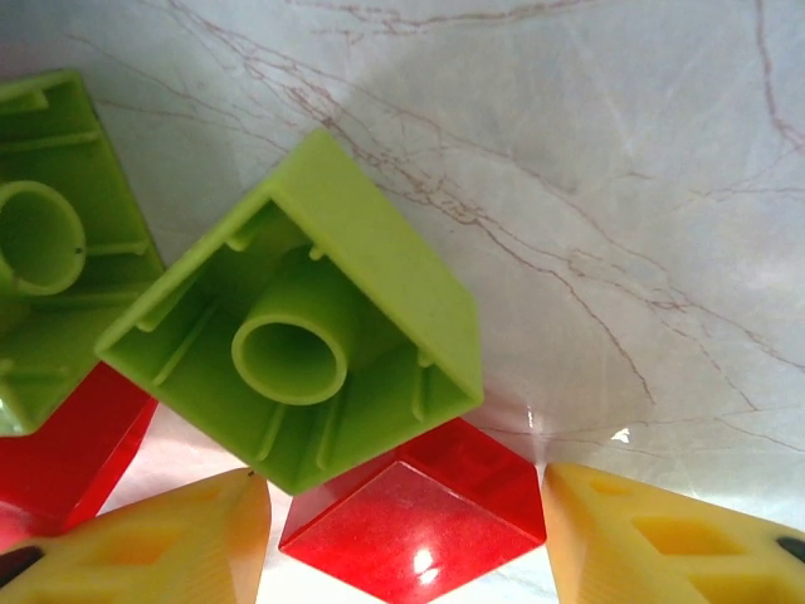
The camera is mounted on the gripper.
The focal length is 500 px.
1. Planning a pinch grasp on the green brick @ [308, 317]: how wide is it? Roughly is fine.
0.03 m
